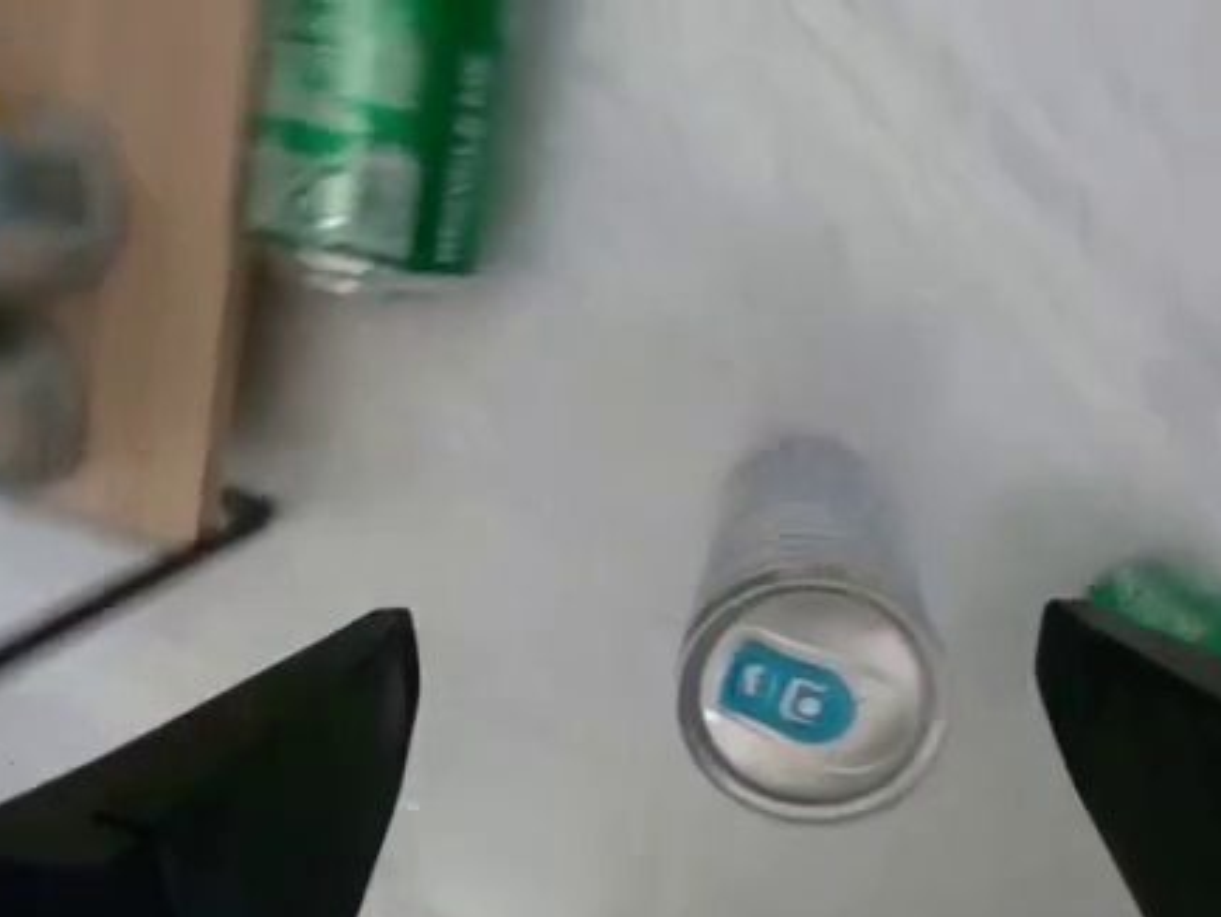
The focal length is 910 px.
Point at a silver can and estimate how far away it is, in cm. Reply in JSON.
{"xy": [808, 704], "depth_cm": 17.3}
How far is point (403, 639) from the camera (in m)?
0.097
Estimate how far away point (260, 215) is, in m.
0.236
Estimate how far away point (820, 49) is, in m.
0.261
